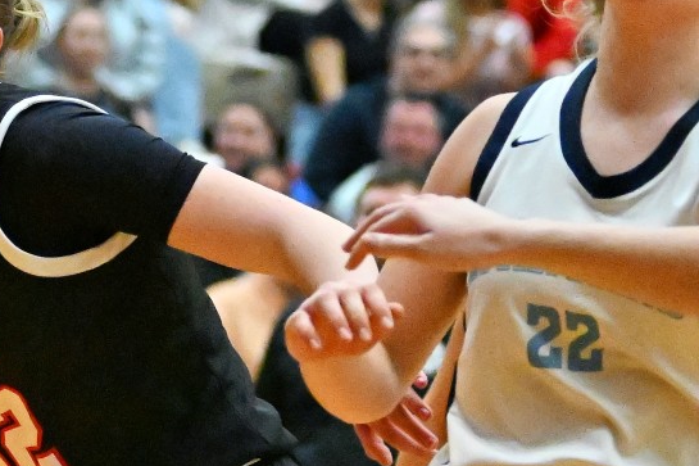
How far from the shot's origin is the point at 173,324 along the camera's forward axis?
21.4 ft

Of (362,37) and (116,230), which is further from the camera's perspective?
(362,37)

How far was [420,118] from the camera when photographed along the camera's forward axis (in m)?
17.7

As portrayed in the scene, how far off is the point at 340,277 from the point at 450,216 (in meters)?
0.28

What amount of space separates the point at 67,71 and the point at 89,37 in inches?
8.6

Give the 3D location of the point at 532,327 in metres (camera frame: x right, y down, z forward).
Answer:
(0.27, 0.14, 6.07)

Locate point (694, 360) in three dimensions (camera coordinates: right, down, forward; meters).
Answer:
(0.51, 0.19, 5.99)

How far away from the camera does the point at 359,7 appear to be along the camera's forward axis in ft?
69.3

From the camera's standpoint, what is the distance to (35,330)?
6.45 meters

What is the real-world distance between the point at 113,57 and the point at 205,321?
12878 mm

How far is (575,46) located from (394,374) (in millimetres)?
1250

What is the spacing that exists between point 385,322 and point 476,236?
0.57ft

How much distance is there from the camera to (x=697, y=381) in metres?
5.98

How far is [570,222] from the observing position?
5862 mm

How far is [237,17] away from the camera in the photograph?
868 inches

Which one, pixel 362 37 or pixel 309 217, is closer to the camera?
pixel 309 217

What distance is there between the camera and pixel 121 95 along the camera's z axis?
18978 mm

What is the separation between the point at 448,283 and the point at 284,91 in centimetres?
1461

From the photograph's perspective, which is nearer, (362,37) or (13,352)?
(13,352)

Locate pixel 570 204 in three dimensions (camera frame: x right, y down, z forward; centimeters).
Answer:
(33, -4, 612)

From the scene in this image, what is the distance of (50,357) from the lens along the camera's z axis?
6.46 meters
